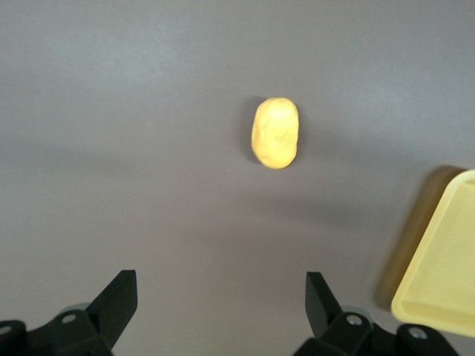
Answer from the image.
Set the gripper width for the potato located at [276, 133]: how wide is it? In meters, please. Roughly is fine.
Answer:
About 0.06 meters.
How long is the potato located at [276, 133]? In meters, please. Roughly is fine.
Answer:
About 0.09 meters.
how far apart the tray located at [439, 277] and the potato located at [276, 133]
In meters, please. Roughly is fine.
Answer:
About 0.36 meters.
